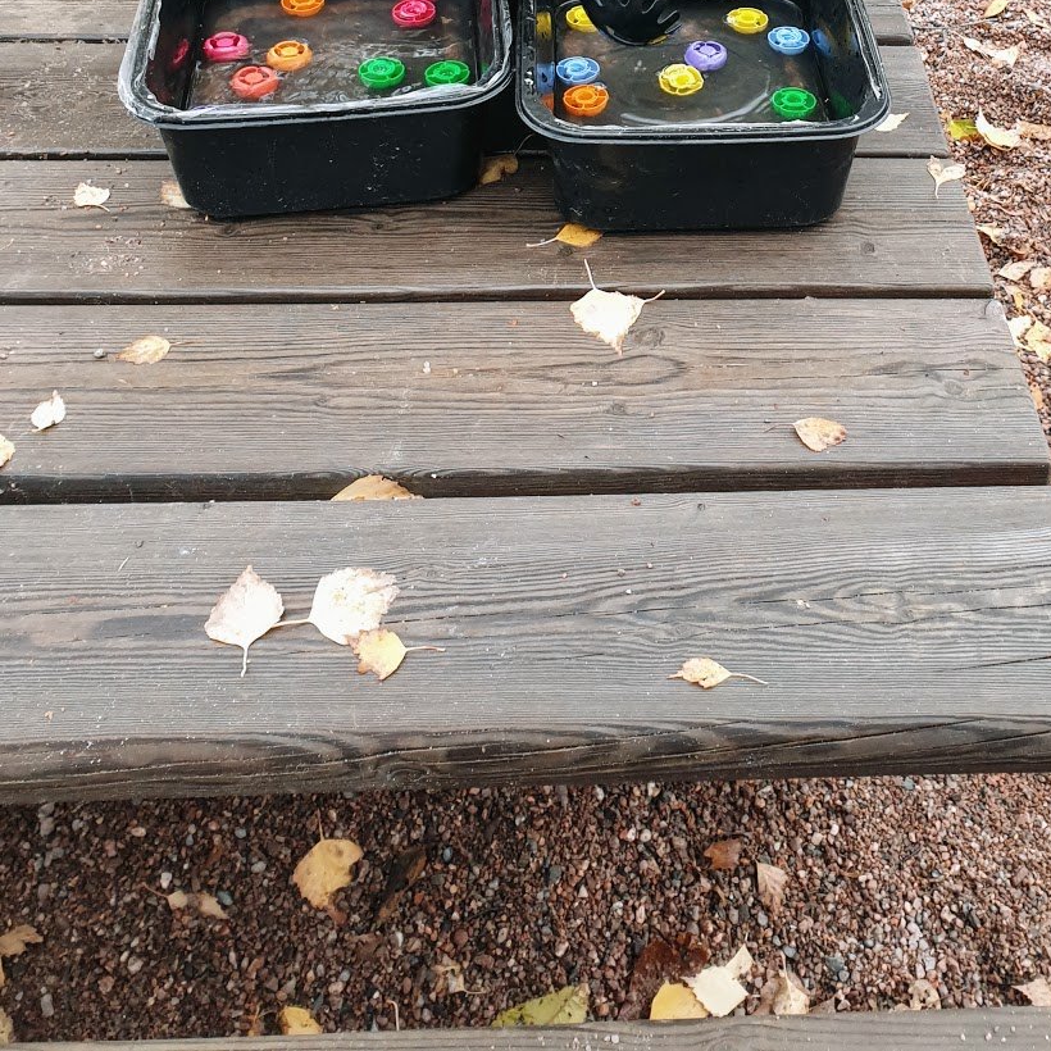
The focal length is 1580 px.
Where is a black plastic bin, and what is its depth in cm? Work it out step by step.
Position in the image: (315, 130)
Endpoints: (135, 33), (504, 87)
Span in the image = sqrt((504 - 135)^2 + (87 - 33)^2) = 373 px
True span: about 24.8 cm
Distance = focal length * true span / span in the image = 1580 * 24.8 / 373 = 105.1 cm
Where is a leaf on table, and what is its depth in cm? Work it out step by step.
Position in the image: (245, 613)
Endpoints: (226, 645), (264, 579)
Span in the image = sqrt((264 - 226)^2 + (645 - 579)^2) = 76 px
True span: about 4.1 cm
Distance = focal length * true span / span in the image = 1580 * 4.1 / 76 = 85.2 cm
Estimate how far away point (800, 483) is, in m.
0.928
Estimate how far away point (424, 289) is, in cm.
101.7
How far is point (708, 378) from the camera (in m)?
0.967
